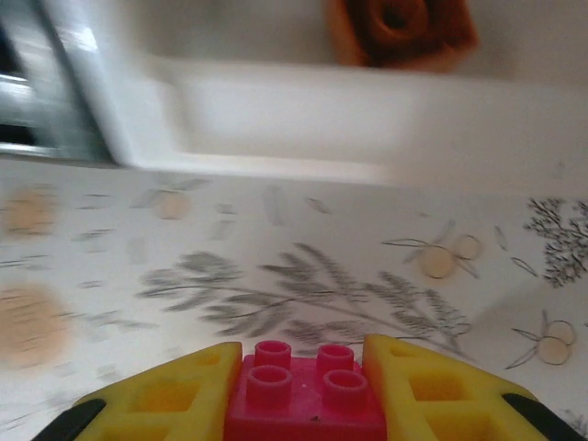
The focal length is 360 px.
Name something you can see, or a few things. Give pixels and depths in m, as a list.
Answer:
- magenta brick (308, 409): 0.073 m
- desk (276, 276): 0.118 m

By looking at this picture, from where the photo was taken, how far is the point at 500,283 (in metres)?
0.117

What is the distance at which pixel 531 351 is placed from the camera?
4.59 inches

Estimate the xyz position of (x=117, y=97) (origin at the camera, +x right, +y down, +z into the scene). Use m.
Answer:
(-0.036, -0.024, 0.070)

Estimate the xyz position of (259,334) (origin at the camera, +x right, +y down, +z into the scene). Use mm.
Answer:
(-12, 38, 118)

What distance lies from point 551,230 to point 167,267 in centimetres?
12.7

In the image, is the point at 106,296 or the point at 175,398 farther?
the point at 106,296

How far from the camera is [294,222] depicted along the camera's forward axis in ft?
0.387

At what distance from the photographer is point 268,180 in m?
0.118

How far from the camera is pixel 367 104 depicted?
73 millimetres

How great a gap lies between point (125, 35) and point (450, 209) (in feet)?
0.333

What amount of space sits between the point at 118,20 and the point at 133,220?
71 millimetres

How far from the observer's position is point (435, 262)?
117mm

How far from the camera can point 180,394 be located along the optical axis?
0.071 metres

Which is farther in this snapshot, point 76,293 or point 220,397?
point 76,293

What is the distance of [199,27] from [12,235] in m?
0.093

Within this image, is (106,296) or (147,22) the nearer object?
(147,22)

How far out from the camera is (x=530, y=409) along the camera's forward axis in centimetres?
5.8
